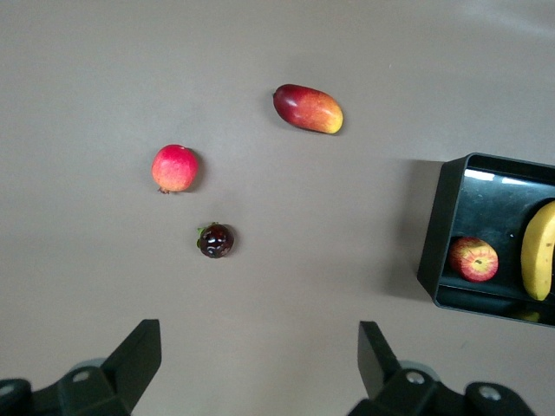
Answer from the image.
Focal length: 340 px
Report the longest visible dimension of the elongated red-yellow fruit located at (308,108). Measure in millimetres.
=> 120
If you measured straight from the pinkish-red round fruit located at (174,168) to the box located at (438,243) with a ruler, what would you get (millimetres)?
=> 446
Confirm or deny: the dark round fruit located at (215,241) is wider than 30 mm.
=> yep
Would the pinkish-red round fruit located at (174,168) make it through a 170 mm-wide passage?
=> yep
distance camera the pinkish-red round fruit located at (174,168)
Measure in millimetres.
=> 546
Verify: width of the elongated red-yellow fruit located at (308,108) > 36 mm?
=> yep
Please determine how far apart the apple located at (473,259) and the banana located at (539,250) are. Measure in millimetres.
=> 123
